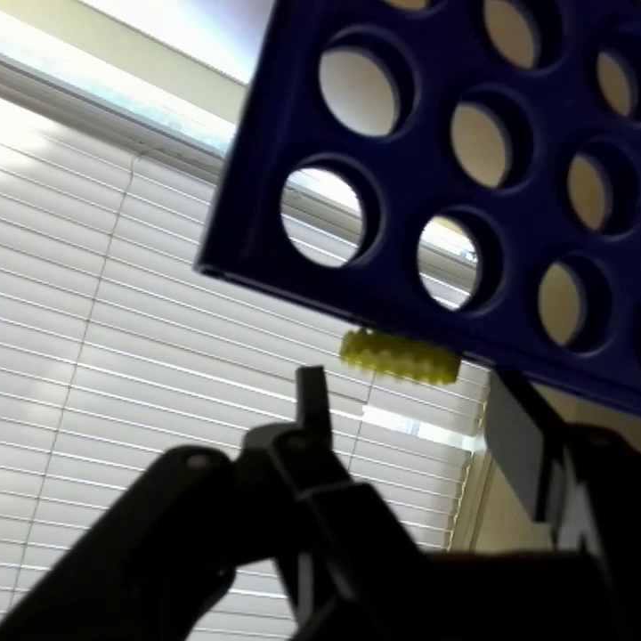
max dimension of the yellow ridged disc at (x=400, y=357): 29 mm
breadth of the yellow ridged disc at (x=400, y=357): 11 mm
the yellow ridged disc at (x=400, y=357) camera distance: 158 mm
